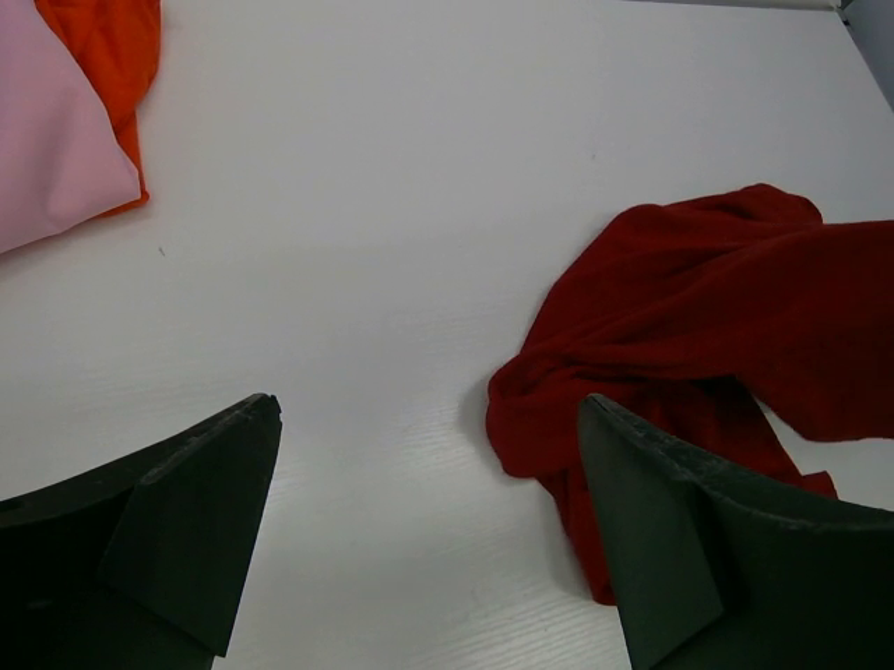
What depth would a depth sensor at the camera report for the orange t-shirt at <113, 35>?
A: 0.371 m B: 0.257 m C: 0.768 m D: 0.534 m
A
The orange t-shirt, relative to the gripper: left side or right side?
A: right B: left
B
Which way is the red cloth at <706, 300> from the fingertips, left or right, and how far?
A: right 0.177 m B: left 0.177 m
A
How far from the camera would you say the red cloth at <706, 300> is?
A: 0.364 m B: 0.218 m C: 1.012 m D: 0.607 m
A
